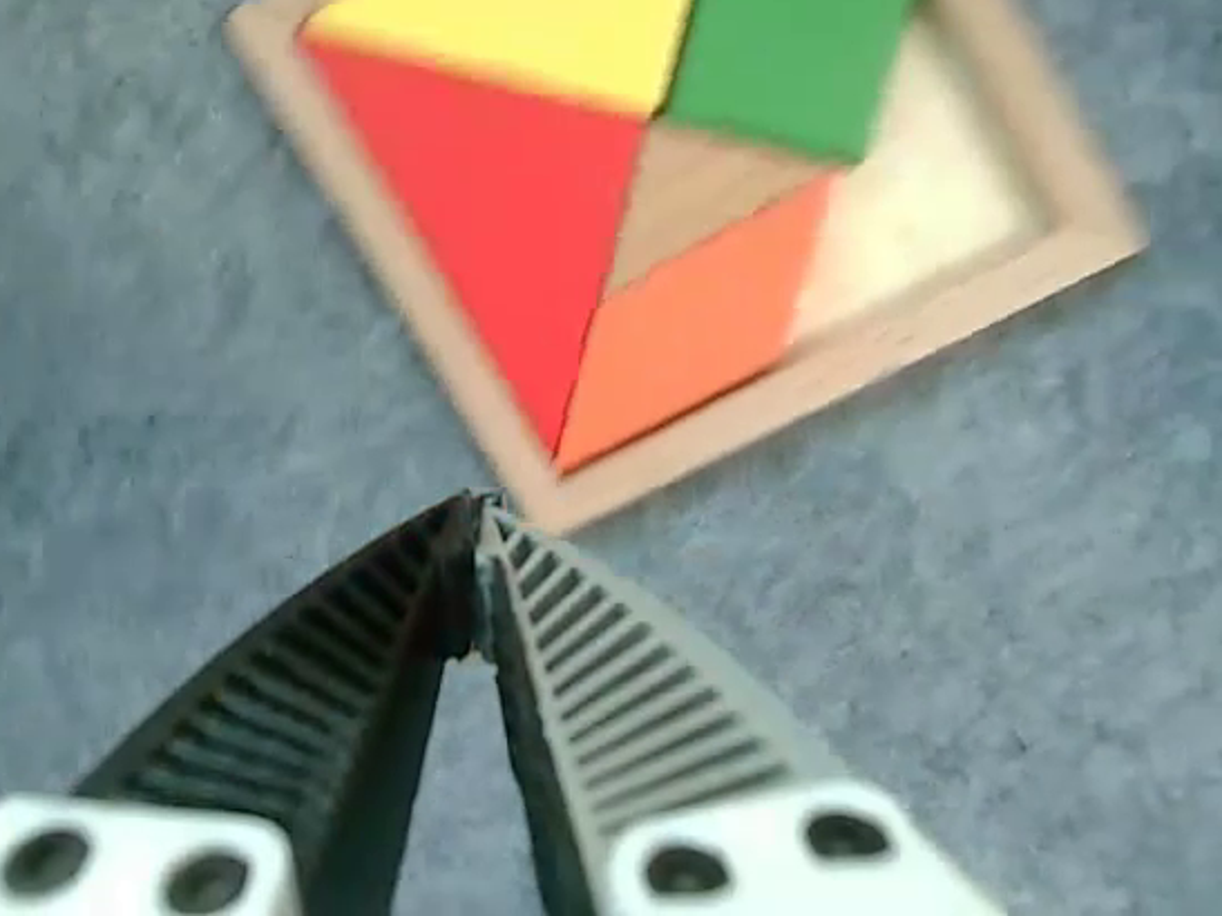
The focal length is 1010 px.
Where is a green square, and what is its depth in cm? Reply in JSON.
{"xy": [798, 16], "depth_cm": 17.5}
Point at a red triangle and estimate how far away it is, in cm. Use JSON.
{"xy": [510, 179], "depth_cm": 18.7}
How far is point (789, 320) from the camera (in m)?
0.18
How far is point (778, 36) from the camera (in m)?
0.18
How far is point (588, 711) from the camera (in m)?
0.09
